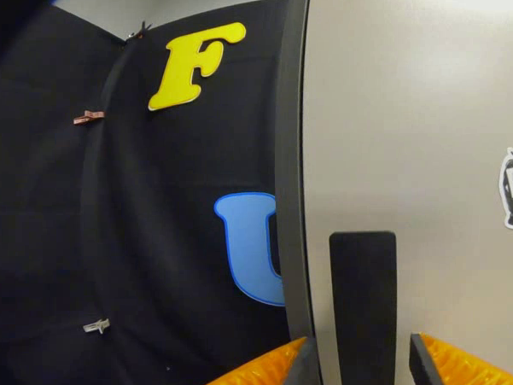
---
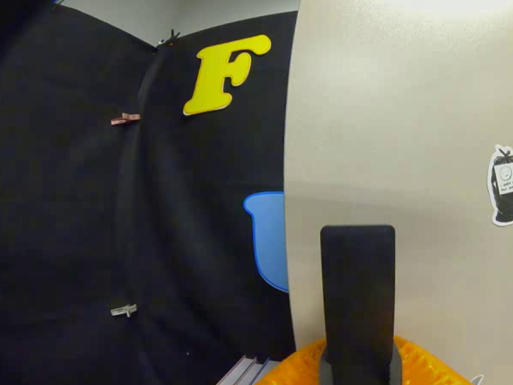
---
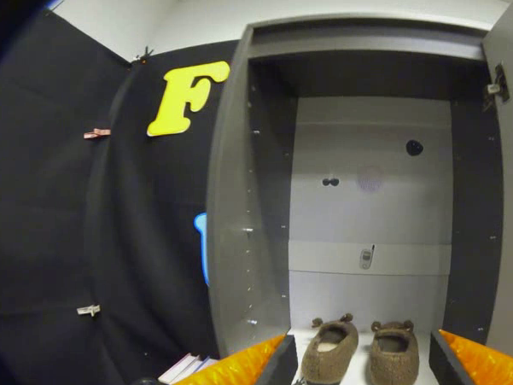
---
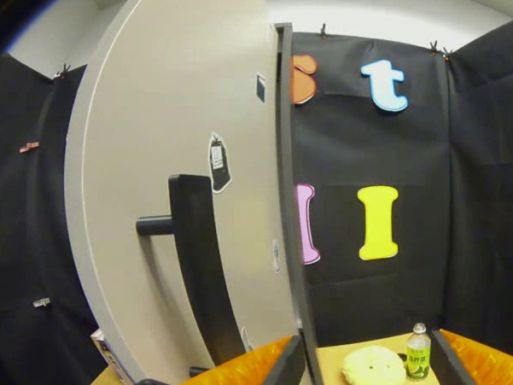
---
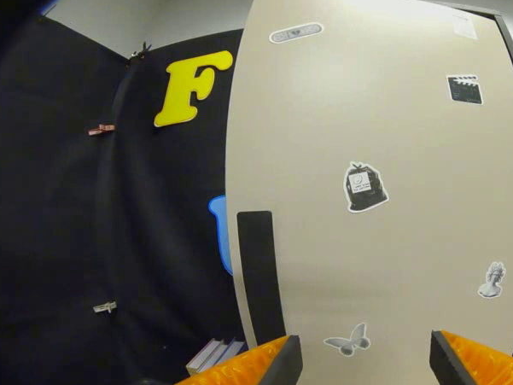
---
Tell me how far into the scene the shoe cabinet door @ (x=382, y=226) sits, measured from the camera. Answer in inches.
10.0 in.

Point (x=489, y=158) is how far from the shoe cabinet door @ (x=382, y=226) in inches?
I'd say 6.0 in.

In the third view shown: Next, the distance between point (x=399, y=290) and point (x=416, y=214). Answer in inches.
Roughly 7.5 in.

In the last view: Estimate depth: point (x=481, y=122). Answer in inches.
Somewhere near 9.0 in.

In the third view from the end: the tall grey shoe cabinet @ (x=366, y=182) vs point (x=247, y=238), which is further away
The tall grey shoe cabinet @ (x=366, y=182) sits farther back.

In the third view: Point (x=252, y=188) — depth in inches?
I'd estimate 17.1 in.

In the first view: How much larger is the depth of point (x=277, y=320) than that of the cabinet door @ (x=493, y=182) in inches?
By about 19.0 in.

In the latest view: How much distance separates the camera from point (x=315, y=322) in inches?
I'd say 10.4 in.

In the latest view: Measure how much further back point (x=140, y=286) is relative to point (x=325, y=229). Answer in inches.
22.1 in farther.

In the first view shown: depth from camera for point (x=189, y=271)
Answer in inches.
Roughly 26.3 in from the viewpoint.

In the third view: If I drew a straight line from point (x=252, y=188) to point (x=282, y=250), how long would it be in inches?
I'd say 7.6 in.

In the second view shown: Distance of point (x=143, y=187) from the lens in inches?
34.1 in or so.

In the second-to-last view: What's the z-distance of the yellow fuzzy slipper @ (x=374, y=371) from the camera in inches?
That's 19.7 in.

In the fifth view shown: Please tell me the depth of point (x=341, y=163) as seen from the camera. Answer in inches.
10.6 in or so.

